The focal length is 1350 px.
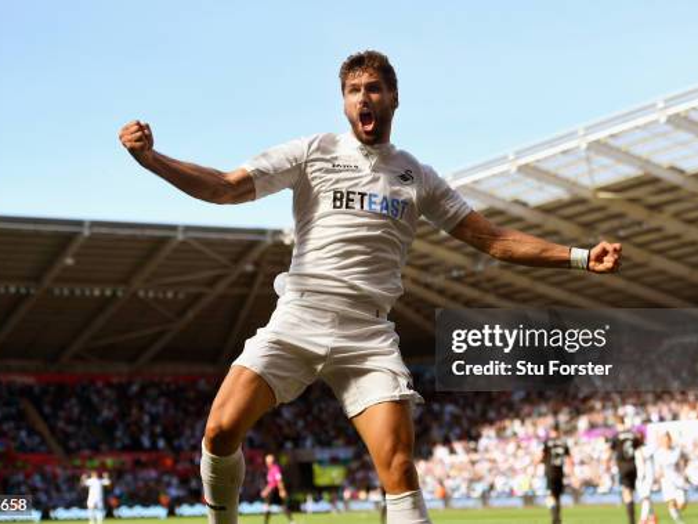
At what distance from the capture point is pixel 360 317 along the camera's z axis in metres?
6.13

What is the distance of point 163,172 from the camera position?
5.72m

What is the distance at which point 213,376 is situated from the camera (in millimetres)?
59266

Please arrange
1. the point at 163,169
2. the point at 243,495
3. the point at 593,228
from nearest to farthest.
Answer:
the point at 163,169 < the point at 593,228 < the point at 243,495

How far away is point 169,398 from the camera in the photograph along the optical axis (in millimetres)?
56872

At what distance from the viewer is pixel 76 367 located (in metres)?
57.0

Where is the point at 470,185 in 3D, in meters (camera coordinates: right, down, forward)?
(3.55, -2.22, 39.44)

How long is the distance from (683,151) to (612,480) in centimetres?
1120

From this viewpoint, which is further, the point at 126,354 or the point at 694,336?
the point at 126,354

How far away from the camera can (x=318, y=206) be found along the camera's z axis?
6.24 metres

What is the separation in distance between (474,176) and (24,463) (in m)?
21.8

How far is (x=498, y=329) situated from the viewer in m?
50.9

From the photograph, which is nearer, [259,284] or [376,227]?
[376,227]

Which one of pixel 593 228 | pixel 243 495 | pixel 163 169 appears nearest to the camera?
pixel 163 169

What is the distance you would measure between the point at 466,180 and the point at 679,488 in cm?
1718

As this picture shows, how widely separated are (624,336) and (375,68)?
43766 mm

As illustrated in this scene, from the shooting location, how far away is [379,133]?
20.5ft

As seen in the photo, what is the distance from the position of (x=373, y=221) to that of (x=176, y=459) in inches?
1907

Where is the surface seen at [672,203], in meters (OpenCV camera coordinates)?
(9.30, -1.67, 38.80)

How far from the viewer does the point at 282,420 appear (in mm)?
56898

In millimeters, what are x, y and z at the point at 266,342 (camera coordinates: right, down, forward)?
(-375, 362, 6112)

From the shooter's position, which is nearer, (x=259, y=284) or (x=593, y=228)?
(x=593, y=228)

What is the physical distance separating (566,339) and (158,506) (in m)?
15.4
